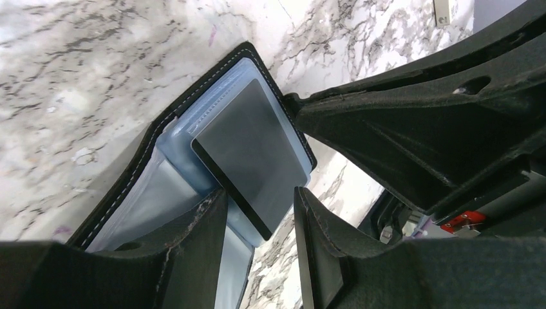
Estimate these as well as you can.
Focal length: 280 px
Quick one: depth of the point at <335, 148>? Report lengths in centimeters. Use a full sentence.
The camera sees the point at <335, 148> at a depth of 14.6 centimeters.

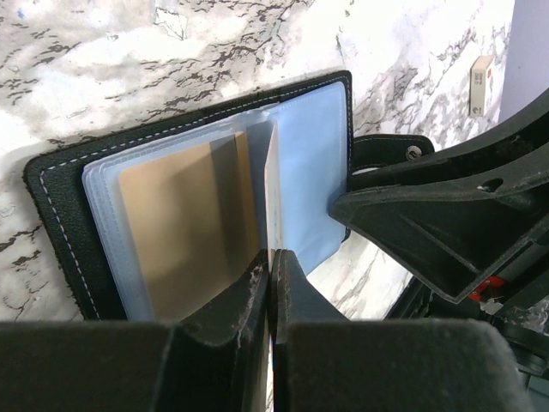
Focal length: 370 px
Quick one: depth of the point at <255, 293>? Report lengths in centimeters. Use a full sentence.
The camera sees the point at <255, 293> at a depth of 9.7 centimeters.

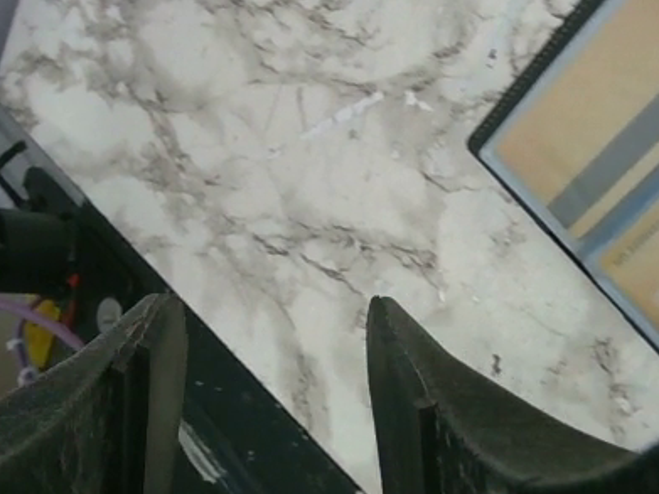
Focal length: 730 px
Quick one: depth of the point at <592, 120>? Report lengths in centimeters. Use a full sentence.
The camera sees the point at <592, 120> at a depth of 28.2 centimeters.

